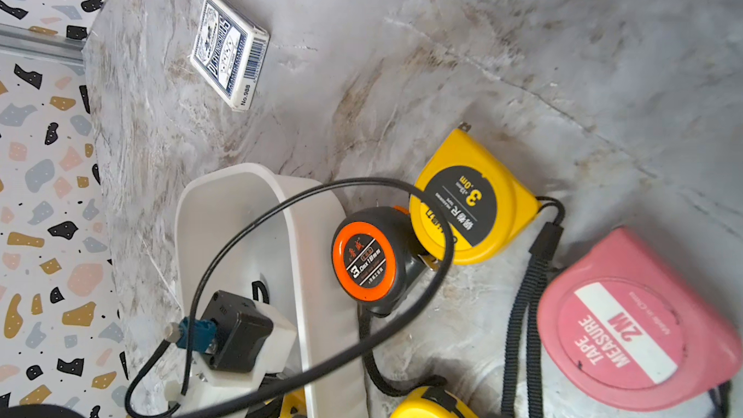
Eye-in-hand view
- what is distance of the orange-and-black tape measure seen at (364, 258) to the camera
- 21.5 cm
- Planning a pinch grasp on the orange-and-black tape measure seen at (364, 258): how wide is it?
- 5.5 cm
